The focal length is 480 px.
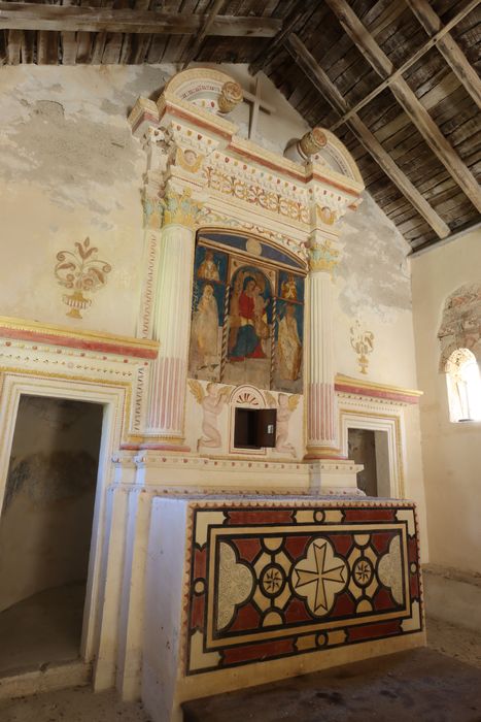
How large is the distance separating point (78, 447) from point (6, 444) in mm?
2271

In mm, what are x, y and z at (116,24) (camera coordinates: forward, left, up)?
(4473, 1164, 3166)

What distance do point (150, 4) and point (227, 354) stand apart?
353 centimetres

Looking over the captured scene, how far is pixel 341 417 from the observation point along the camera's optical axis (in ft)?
19.7

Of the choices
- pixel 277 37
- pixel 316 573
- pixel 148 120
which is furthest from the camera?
pixel 277 37

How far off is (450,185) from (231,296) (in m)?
3.50

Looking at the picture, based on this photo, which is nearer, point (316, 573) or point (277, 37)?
point (316, 573)

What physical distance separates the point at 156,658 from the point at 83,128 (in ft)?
15.9

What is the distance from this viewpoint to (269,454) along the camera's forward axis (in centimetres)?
512

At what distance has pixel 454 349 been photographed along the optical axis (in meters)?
6.50

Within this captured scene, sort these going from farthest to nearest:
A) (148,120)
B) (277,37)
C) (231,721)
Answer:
1. (277,37)
2. (148,120)
3. (231,721)

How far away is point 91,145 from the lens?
488 centimetres

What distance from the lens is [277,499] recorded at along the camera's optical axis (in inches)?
148

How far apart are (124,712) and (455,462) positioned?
4.77 metres

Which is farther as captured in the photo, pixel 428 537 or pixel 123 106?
pixel 428 537

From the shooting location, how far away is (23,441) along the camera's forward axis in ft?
18.9

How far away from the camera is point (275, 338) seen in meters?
5.48

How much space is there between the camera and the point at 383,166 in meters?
6.47

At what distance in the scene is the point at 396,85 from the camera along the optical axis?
562 cm

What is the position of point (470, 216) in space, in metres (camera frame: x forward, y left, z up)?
(6.44, -3.11, 1.96)

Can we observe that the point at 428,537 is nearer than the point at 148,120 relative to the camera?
No

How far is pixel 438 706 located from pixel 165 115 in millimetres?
5440

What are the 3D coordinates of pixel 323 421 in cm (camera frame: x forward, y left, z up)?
(544, -96, -69)
